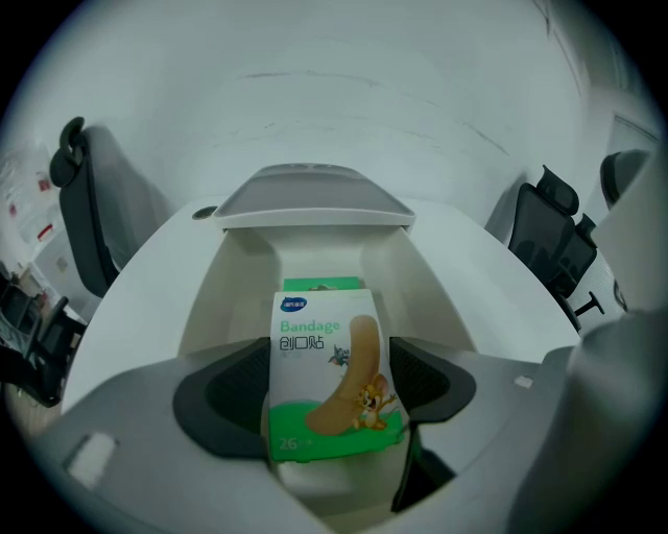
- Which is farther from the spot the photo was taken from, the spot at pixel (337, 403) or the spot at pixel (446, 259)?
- The spot at pixel (446, 259), by depth.
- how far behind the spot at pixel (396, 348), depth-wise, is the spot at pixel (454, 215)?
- Approximately 350 mm.
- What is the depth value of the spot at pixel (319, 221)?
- Depth: 131 mm.
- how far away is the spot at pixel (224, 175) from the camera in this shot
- The depth is 350 mm.
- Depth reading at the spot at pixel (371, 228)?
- Maybe 167 mm.
